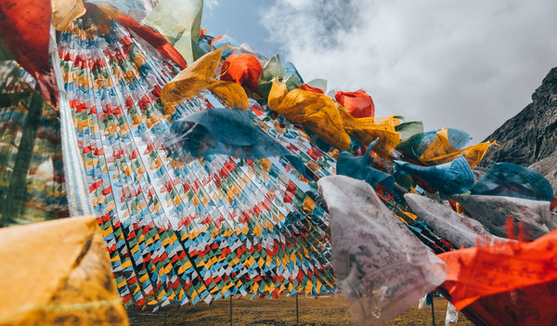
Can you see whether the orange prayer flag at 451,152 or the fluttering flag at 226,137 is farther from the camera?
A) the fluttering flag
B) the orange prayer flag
B
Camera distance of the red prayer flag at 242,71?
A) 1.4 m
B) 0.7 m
A
